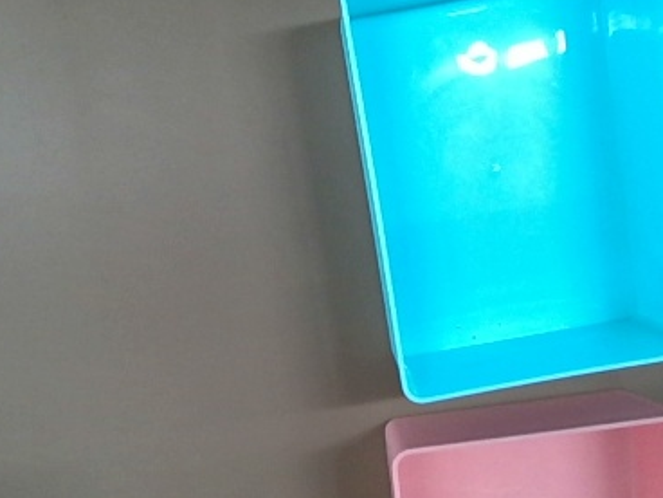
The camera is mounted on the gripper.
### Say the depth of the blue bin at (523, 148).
Depth: 61.7 cm.

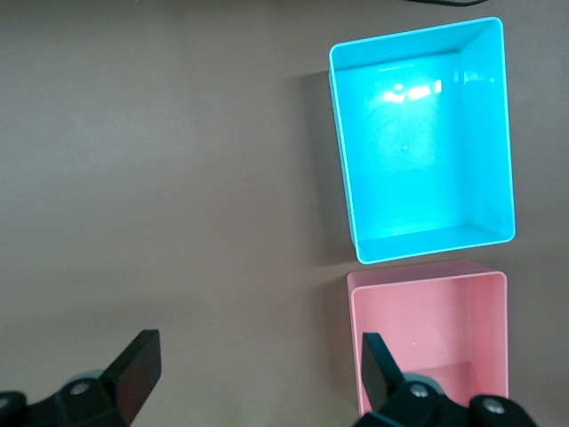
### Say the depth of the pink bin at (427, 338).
Depth: 64.0 cm.

